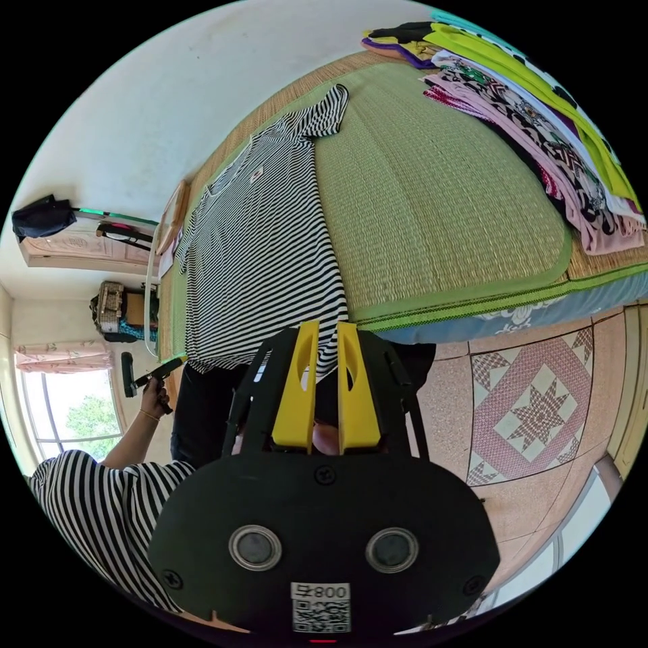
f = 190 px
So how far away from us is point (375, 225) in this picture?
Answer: 20.8 centimeters
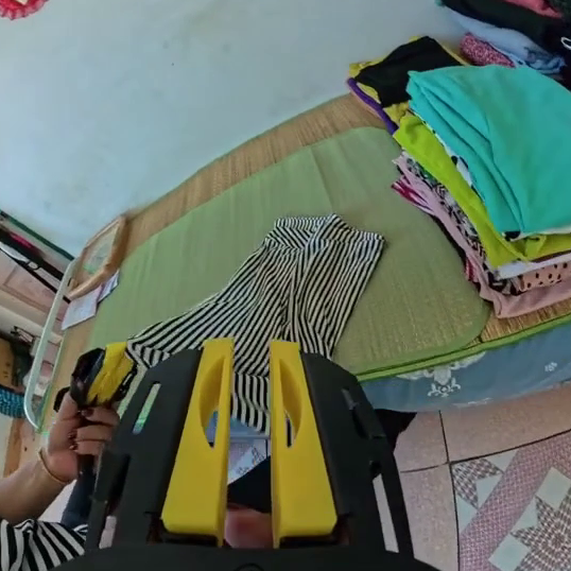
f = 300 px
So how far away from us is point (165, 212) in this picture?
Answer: 112.9 centimeters
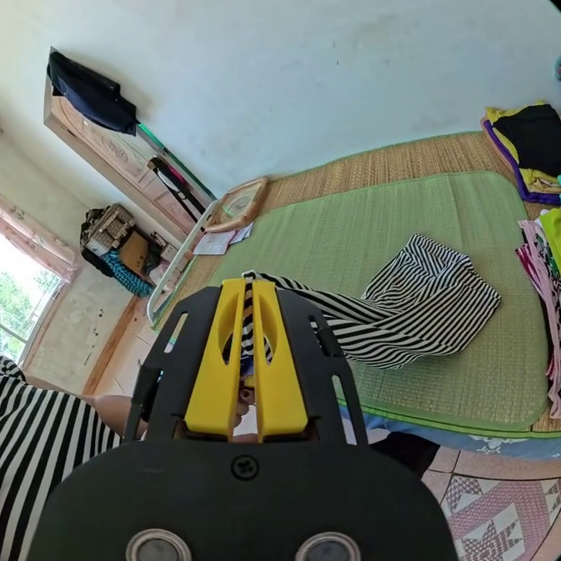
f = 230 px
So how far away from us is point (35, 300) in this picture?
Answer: 191.5 centimeters
